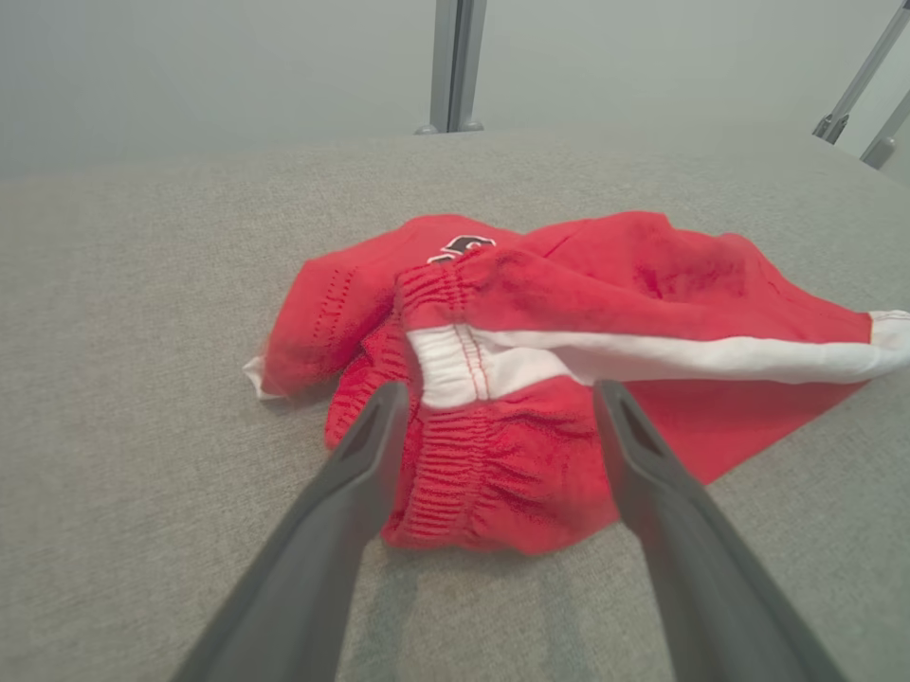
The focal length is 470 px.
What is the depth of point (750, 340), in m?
0.165
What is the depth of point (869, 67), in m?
0.980
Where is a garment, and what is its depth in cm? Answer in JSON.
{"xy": [465, 309], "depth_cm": 12.7}
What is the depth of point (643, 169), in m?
0.382
